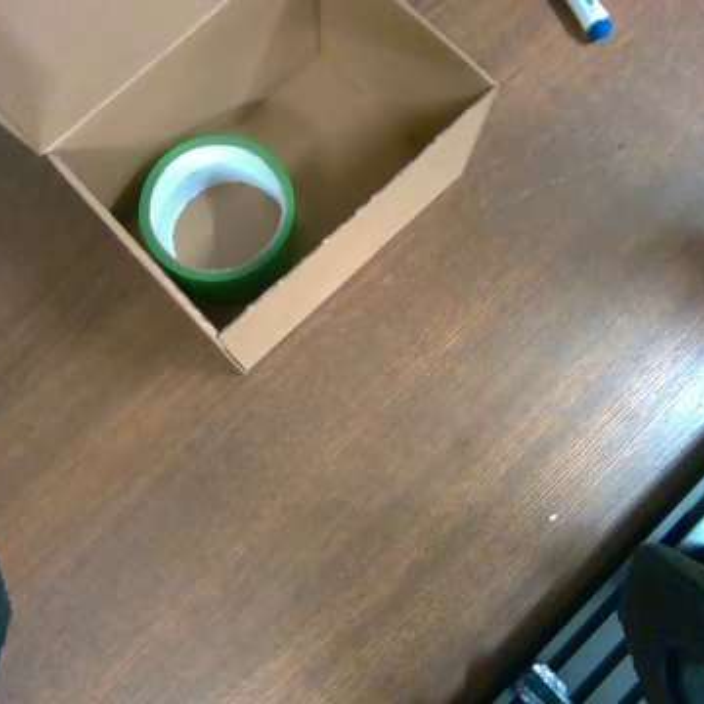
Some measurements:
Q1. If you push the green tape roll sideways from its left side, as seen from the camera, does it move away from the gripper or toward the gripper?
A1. toward the gripper

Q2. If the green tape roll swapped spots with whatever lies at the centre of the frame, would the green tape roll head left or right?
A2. right

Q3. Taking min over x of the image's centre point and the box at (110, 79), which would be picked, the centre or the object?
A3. the object

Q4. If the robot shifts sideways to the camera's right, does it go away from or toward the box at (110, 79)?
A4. away from

